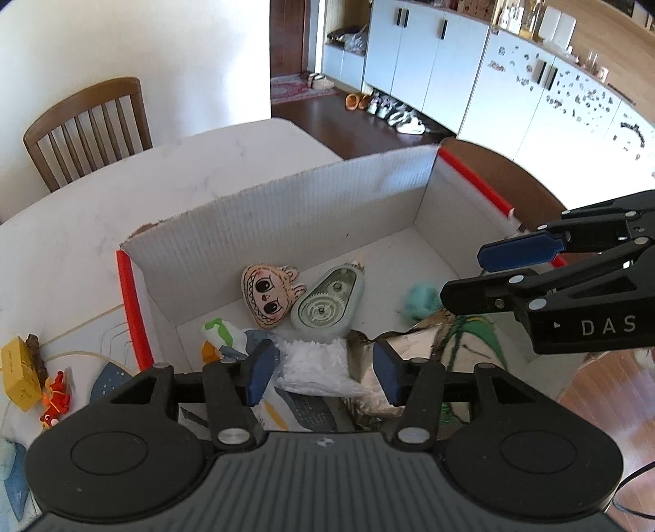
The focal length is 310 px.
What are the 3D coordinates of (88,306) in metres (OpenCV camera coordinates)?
(-0.250, 0.034, 0.253)

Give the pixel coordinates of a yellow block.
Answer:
[18, 378]

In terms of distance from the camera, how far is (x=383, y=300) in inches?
11.04

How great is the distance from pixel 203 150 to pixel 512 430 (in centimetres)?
48.6

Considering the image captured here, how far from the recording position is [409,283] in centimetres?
29.5

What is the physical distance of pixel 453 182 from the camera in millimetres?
257

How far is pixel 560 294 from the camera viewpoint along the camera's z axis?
0.273 ft

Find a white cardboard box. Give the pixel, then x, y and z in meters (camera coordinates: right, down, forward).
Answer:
(286, 213), at (-0.029, -0.047, 0.231)

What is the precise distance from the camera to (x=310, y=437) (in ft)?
0.198

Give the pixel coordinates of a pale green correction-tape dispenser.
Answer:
[327,303]

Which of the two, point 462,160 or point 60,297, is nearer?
point 60,297

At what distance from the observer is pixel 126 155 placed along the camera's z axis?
2.908 feet

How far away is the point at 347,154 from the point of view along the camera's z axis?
5.911 feet

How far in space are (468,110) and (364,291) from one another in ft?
6.031

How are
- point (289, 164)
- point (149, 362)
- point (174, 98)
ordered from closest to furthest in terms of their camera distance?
point (149, 362)
point (289, 164)
point (174, 98)

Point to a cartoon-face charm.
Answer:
(269, 295)

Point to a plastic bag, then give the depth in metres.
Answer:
(315, 361), 0.200 metres

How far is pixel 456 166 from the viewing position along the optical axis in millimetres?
246

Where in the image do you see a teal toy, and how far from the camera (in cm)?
(421, 300), 26.1 cm

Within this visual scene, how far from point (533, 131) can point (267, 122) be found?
1.547 meters

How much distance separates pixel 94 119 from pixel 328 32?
2405 millimetres

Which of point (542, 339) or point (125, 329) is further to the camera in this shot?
point (125, 329)

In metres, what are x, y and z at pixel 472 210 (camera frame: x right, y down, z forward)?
(0.133, -0.057, 0.250)
